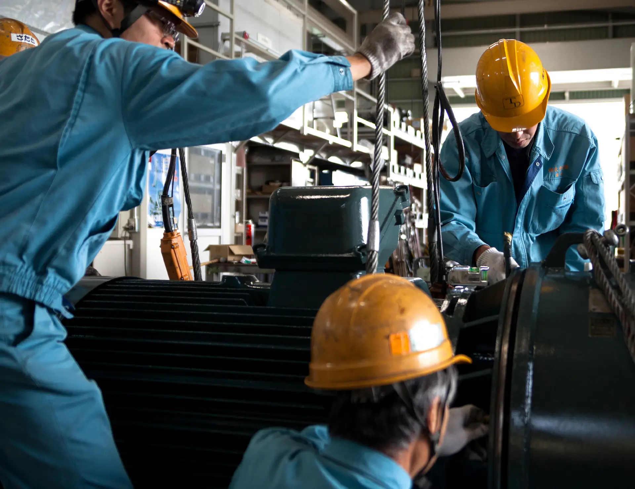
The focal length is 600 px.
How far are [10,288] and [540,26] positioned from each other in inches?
462

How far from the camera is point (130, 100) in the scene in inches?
47.3

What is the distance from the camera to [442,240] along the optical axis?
6.97ft

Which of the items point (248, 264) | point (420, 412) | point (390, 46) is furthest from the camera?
point (248, 264)

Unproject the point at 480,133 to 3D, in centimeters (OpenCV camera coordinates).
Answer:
(67, -46, 246)

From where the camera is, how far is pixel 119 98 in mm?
1207

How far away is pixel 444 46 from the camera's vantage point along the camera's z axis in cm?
1135

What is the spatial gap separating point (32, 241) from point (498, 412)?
92 cm

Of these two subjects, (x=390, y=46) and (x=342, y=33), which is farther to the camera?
(x=342, y=33)

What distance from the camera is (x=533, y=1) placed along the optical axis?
10.3 meters

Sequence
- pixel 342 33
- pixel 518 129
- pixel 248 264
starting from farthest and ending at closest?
1. pixel 342 33
2. pixel 248 264
3. pixel 518 129

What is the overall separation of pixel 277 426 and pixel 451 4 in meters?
10.9

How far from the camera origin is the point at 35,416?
45.3 inches

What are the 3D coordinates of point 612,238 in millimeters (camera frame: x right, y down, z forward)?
(552, -11, 1126)

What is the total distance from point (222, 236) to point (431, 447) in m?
5.70

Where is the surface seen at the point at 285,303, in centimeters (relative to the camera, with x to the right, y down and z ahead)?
(-9, 16, 165)

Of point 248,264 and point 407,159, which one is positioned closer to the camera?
point 248,264

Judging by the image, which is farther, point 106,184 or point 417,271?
point 417,271

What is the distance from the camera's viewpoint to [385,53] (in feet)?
4.69

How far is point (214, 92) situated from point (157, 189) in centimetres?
413

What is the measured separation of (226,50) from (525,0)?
21.1 feet

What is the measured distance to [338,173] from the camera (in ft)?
28.4

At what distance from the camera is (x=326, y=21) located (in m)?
9.36
